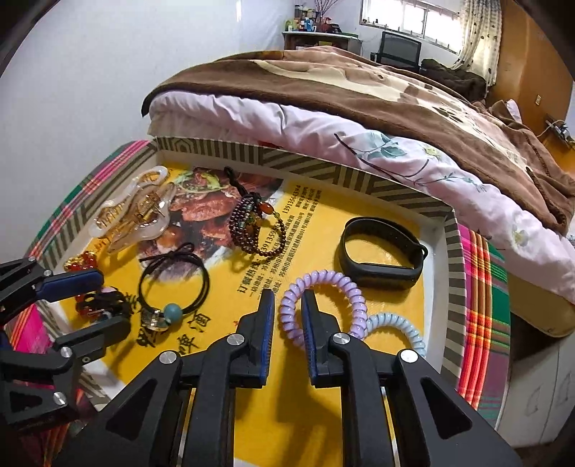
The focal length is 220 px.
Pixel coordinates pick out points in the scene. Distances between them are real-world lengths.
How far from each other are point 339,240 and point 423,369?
117 mm

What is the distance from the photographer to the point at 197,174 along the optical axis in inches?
8.52

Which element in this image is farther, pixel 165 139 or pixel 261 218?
pixel 165 139

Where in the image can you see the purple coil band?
(354, 298)

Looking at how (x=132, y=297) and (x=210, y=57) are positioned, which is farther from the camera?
(x=210, y=57)

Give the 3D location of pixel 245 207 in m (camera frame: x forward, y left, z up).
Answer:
(0.150, 0.028, 0.023)

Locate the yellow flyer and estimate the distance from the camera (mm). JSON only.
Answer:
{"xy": [323, 223], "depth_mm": 174}

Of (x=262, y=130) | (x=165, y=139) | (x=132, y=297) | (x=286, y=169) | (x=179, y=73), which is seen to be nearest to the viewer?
(x=132, y=297)

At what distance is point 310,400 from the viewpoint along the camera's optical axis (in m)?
0.100

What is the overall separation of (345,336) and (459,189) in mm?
395

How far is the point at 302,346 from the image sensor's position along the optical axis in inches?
4.42

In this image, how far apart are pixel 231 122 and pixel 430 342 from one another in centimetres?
55.9

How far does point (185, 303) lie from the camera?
133mm

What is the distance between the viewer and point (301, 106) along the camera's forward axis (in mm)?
451

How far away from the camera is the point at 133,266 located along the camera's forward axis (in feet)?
0.484

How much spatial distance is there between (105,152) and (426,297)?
1481 millimetres

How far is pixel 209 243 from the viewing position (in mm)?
161

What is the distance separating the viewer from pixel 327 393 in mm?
102

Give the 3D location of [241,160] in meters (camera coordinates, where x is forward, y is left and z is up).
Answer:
(0.204, 0.044, 0.079)
